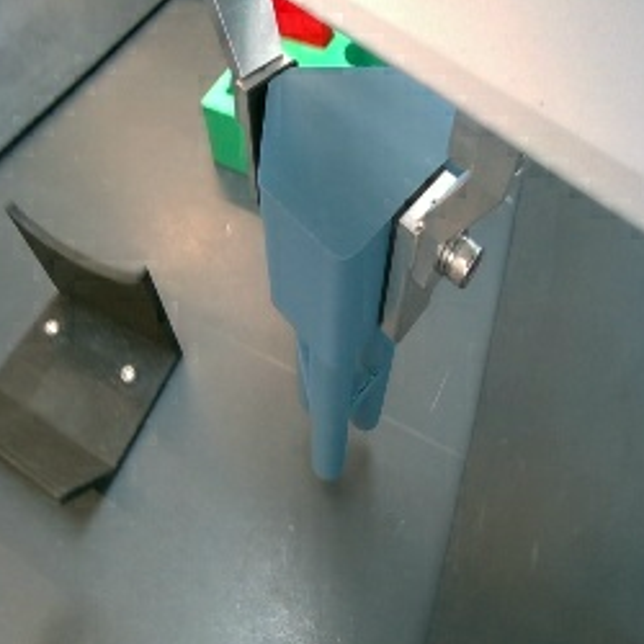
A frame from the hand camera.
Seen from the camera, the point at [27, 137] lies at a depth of 42.7 centimeters.
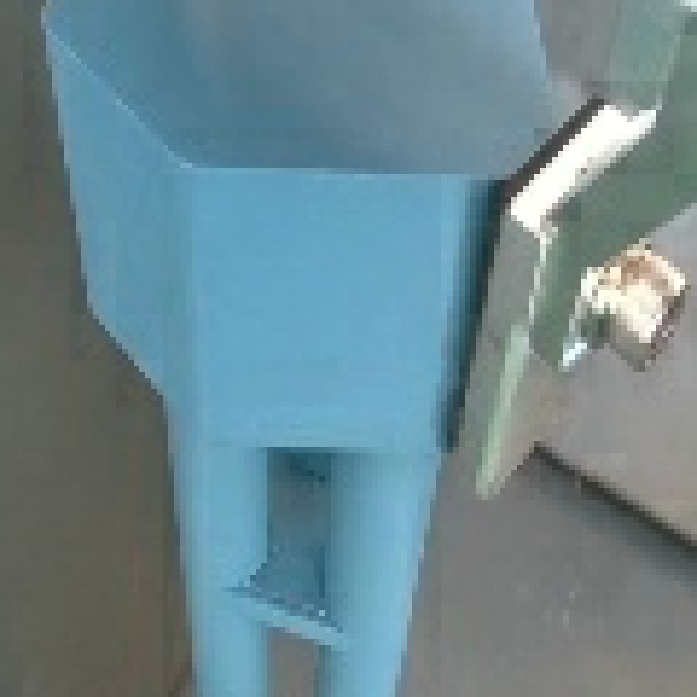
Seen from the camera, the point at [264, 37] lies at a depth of 14.2 centimeters.
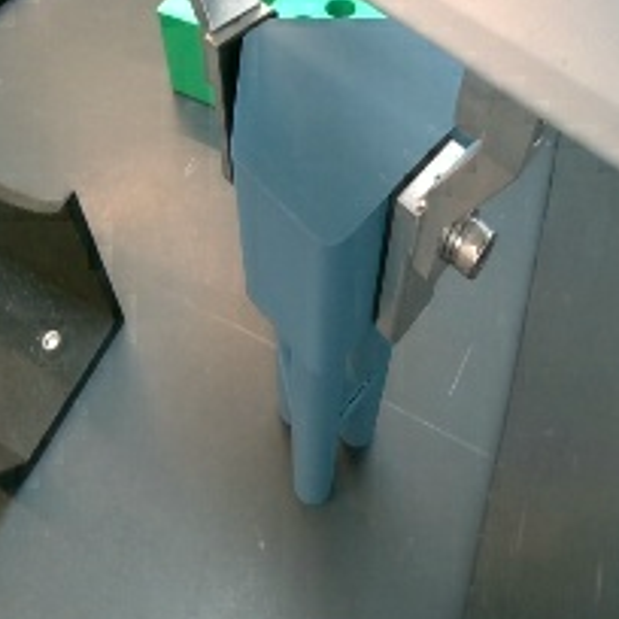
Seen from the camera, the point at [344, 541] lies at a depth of 21.6 centimeters.
